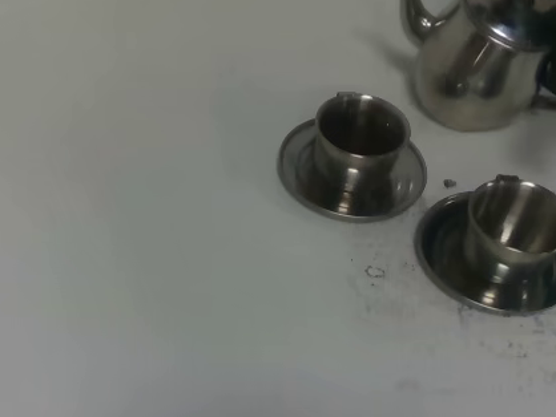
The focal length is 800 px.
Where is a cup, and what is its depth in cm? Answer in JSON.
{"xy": [520, 222], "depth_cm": 46.7}
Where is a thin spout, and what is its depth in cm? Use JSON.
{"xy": [419, 23], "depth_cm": 55.7}
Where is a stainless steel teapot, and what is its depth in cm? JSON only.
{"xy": [484, 49], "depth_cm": 50.0}
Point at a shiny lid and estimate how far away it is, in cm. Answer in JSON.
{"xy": [518, 11], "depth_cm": 48.1}
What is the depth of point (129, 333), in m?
0.43
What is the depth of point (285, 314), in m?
0.45
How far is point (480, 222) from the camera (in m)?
0.47
